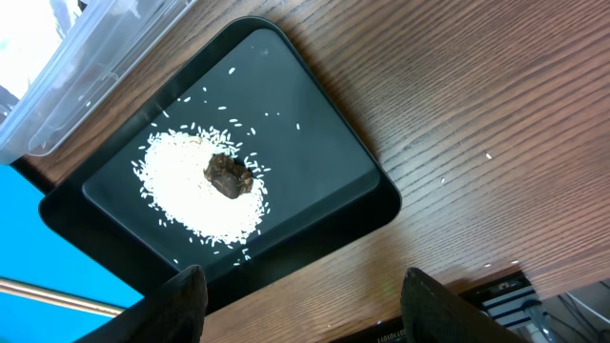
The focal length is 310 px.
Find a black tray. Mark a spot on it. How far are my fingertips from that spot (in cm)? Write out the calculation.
Where the fingertips would meet: at (301, 283), depth ≈ 9.5 cm
Black tray: at (334, 198), depth ≈ 29.1 cm
Ahead = object depth - fingertip depth = 29.1 - 9.5 = 19.6 cm
Right of the fingertips ≈ 3.0 cm
Down from the fingertips ≈ -0.8 cm
Distance = √(ahead² + right² + down²) = √(19.6² + 3.0² + (-0.8)²) = 19.8 cm
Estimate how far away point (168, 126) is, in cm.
26.3
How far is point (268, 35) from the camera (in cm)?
22.4
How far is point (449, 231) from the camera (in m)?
0.30
